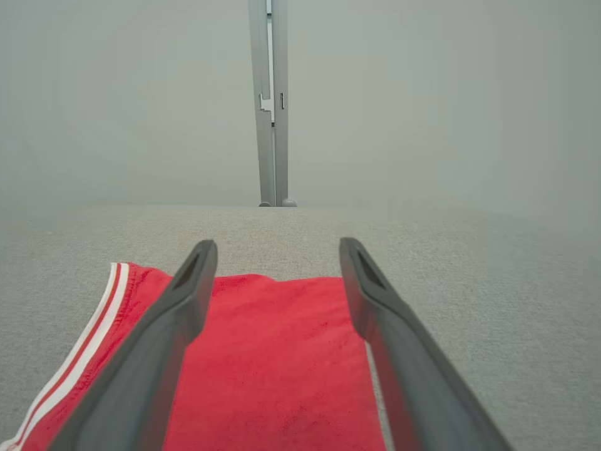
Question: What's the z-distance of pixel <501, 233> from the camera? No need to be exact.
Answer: Around 17 inches

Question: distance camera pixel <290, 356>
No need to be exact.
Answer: Around 9 inches

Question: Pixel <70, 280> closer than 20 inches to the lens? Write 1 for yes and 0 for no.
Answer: 1

